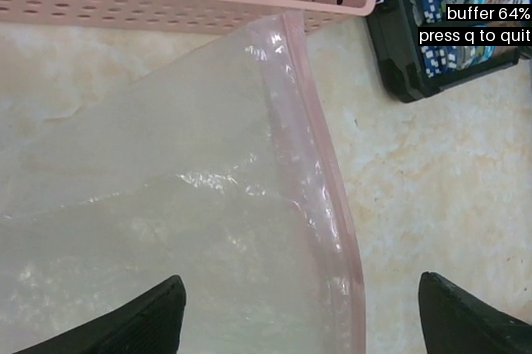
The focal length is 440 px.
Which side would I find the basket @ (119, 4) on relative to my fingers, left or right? Left, judging by the image.
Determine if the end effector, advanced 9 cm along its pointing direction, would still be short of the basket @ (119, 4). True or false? True
